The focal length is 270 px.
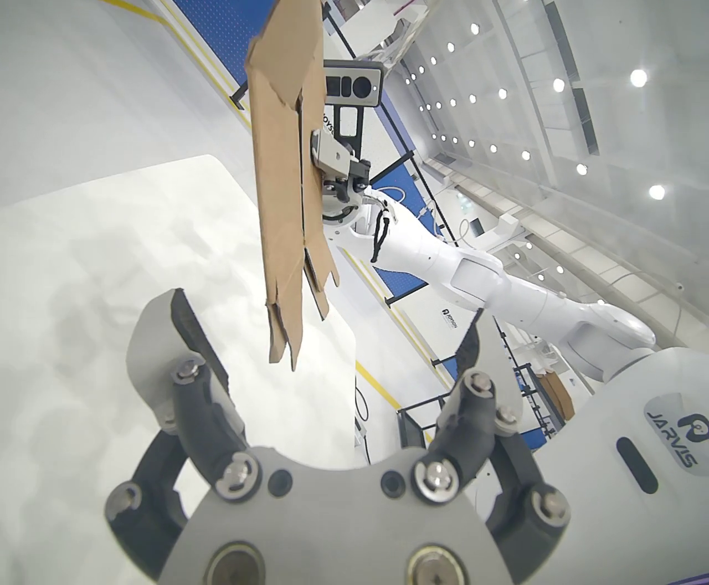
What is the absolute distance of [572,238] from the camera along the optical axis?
4.387m

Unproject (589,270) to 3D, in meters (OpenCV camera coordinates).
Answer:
(3.903, -0.421, 3.930)

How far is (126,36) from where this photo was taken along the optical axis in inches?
59.88

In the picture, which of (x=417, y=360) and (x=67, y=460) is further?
(x=417, y=360)

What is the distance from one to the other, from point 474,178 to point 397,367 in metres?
5.144

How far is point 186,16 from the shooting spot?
2.133m

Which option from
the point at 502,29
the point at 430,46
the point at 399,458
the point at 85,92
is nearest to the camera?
the point at 399,458

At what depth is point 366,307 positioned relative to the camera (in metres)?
2.932

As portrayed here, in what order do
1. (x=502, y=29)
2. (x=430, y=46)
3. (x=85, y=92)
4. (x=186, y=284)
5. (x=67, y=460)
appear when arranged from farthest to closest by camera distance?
(x=430, y=46), (x=502, y=29), (x=85, y=92), (x=186, y=284), (x=67, y=460)

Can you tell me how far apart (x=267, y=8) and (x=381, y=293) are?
306.3cm

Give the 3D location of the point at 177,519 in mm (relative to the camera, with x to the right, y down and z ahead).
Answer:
(-41, 57, 64)

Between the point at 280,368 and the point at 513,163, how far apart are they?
6267 millimetres

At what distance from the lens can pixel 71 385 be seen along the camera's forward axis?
20.4 cm

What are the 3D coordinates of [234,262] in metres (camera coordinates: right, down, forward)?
(-0.183, -0.060, 0.464)

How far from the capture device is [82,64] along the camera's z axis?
44.18 inches

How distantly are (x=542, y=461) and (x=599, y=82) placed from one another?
4.524m

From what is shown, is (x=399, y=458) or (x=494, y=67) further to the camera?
(x=494, y=67)

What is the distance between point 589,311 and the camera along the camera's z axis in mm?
470

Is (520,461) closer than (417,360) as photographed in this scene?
Yes

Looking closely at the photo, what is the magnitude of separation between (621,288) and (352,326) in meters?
4.077

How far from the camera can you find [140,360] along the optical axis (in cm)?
8.0

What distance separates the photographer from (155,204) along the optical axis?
369 millimetres

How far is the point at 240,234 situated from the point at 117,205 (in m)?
0.218
